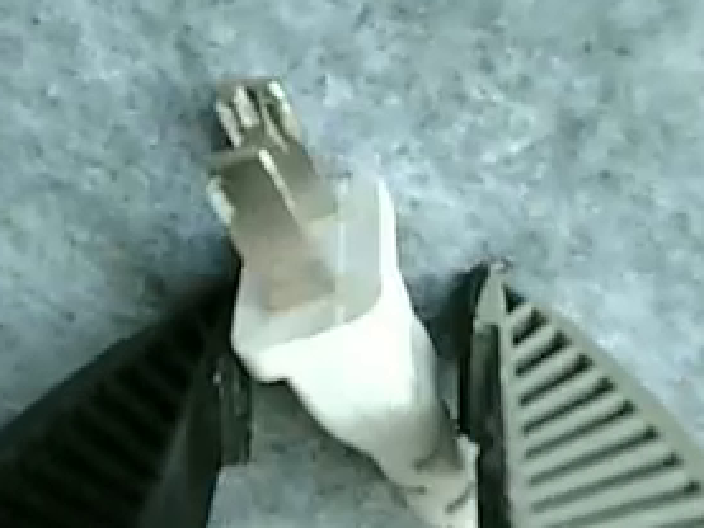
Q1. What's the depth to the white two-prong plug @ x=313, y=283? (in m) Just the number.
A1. 0.105

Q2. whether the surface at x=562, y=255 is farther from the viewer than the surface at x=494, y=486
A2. yes

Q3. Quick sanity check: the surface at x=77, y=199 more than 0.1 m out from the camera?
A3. yes

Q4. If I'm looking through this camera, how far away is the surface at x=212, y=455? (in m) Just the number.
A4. 0.119

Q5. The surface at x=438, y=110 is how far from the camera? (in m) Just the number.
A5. 0.120

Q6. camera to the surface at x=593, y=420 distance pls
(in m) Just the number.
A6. 0.103

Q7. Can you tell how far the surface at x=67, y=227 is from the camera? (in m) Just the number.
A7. 0.128

